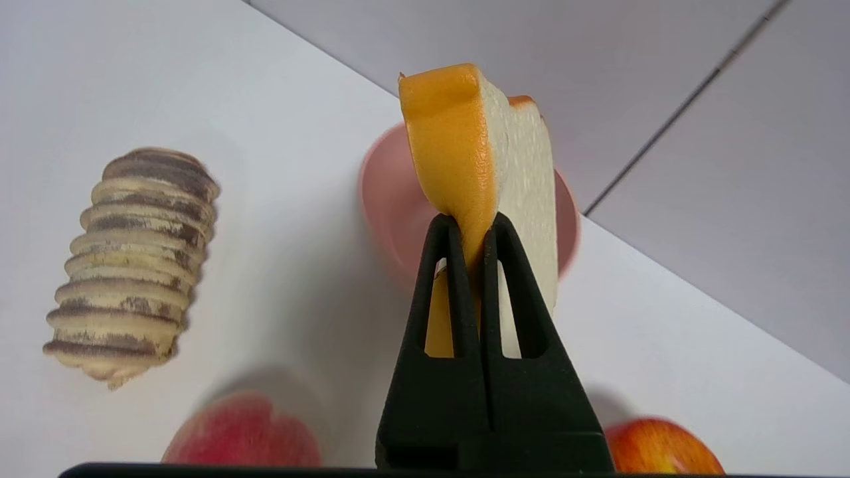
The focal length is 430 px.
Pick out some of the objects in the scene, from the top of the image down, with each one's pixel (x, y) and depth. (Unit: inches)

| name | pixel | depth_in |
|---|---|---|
| pink bowl | [397, 212] | 13.3 |
| brown striped bread roll | [133, 271] | 9.4 |
| red yellow apple | [246, 429] | 7.5 |
| red yellow apple | [649, 445] | 9.0 |

